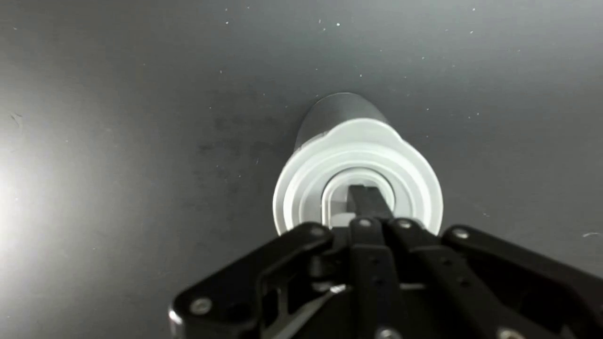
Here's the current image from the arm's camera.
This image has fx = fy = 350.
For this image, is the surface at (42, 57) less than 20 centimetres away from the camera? Nope
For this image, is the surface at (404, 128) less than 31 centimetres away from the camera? Nope
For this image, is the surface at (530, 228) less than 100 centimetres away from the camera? Yep
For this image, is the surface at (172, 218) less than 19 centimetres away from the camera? Nope
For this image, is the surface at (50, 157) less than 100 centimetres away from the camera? Yep
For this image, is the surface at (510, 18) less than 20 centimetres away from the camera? Nope
